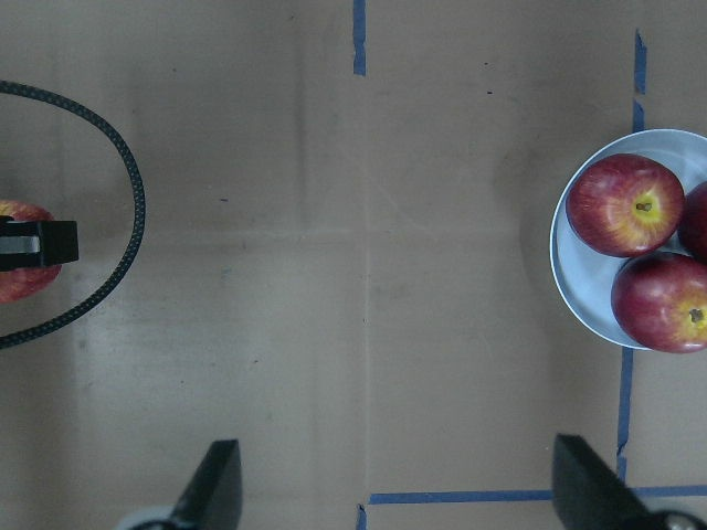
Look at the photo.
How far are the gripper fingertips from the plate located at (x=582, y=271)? Estimated at 332 mm.
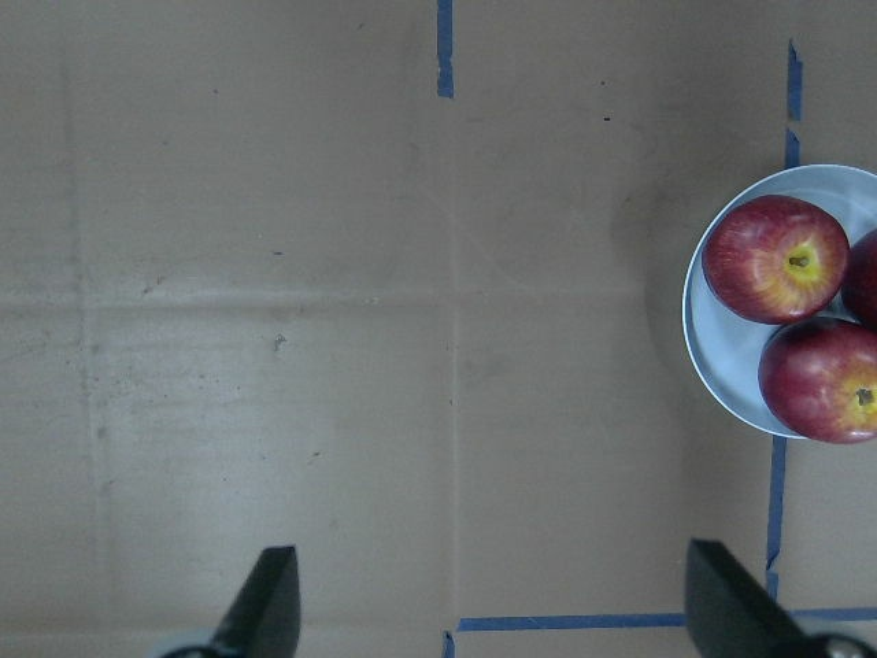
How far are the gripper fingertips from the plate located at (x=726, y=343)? Estimated at 332 mm.
